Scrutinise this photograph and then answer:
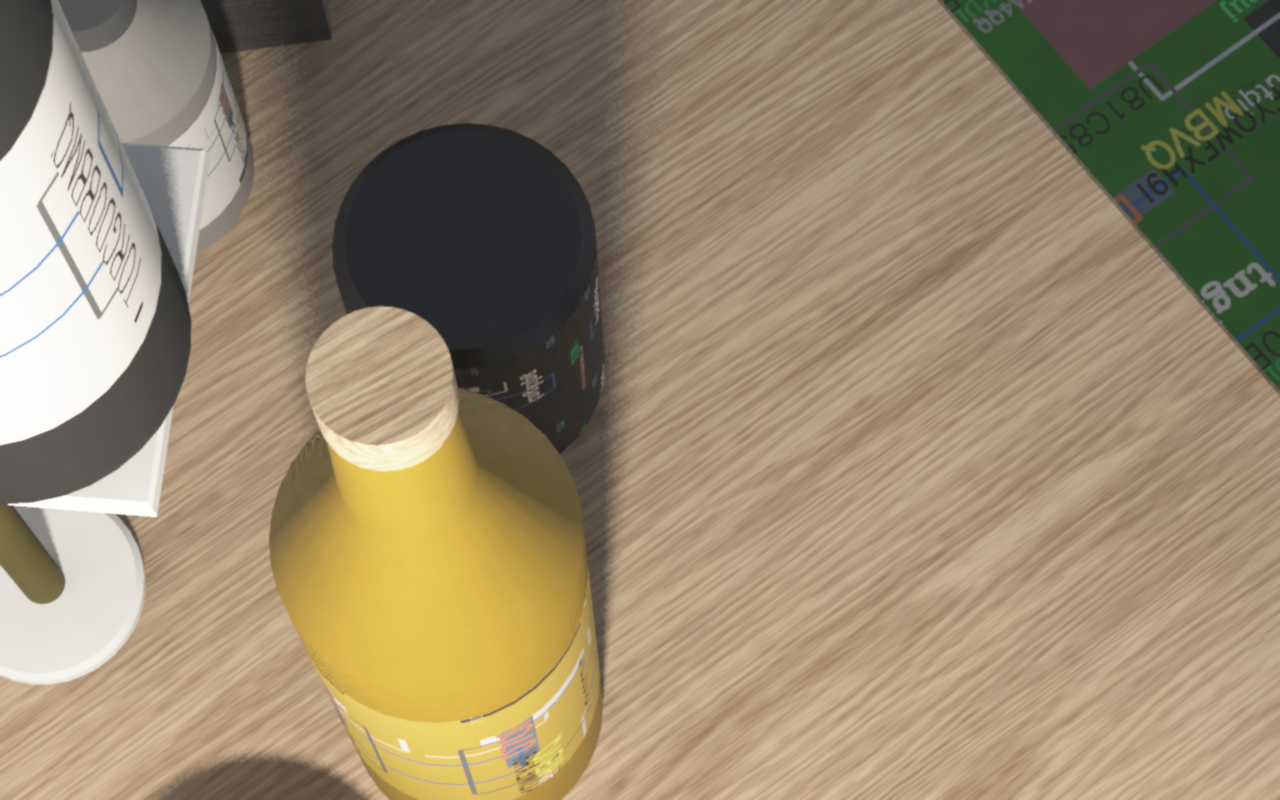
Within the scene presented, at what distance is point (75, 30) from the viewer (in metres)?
0.798

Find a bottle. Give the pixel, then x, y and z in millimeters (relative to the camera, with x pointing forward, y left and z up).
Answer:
(437, 573), at (649, 46, -39)

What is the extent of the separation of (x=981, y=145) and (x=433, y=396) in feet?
1.264

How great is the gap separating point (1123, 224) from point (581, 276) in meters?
0.210

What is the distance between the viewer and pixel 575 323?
80.6 cm

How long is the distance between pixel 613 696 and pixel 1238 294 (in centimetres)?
94.1

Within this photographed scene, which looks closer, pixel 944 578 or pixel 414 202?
pixel 414 202

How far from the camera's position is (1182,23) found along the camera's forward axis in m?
1.782

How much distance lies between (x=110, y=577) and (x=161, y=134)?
13.9cm

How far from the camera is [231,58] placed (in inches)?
37.03

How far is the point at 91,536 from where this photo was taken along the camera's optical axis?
2.885 feet

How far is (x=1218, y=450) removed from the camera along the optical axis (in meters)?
0.892

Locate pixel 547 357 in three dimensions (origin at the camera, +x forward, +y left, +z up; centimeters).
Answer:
(80.7, 2.6, 1.2)

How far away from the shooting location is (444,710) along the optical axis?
0.703m

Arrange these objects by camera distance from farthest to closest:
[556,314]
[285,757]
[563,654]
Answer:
[285,757]
[556,314]
[563,654]

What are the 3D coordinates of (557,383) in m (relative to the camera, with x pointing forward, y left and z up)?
(0.832, 0.024, 0.005)

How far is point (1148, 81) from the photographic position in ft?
5.804

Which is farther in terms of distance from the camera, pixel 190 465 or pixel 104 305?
pixel 190 465
